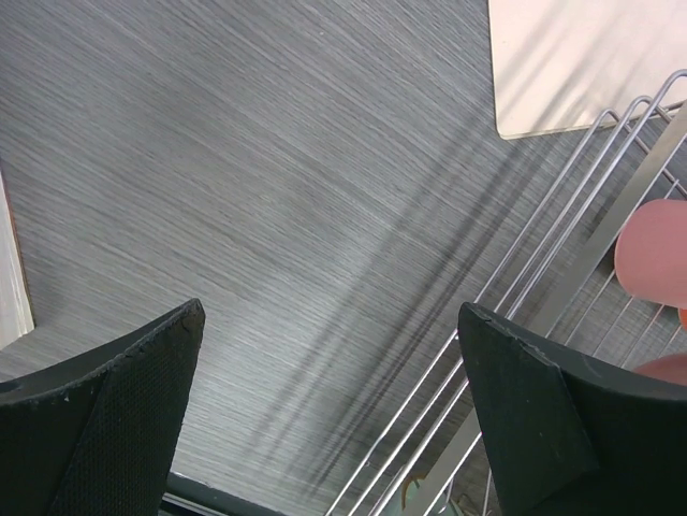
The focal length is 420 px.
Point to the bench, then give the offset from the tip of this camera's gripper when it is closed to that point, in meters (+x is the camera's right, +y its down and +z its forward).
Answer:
(268, 161), offset (-0.044, -0.080, 0.116)

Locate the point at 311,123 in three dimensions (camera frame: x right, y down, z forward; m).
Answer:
(-0.021, -0.087, 0.268)

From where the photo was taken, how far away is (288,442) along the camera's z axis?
11.85 inches

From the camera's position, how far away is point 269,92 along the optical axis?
0.259 m

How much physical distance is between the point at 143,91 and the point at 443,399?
0.294m

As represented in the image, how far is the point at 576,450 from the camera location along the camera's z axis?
7.9 centimetres

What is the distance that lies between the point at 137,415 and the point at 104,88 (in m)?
0.211

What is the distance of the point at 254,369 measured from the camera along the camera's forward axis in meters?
0.286

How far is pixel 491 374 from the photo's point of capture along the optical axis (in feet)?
0.395

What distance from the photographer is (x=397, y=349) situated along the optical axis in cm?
30.9

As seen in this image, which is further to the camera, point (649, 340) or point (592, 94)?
point (649, 340)

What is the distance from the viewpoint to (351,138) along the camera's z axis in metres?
0.276

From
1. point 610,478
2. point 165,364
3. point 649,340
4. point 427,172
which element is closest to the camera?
point 610,478

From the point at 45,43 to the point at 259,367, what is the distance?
8.87 inches

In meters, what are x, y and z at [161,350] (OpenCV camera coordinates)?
(-0.050, 0.025, 0.114)

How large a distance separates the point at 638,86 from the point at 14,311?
1.474 feet

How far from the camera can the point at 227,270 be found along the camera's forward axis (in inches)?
10.65

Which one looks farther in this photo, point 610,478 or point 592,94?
point 592,94
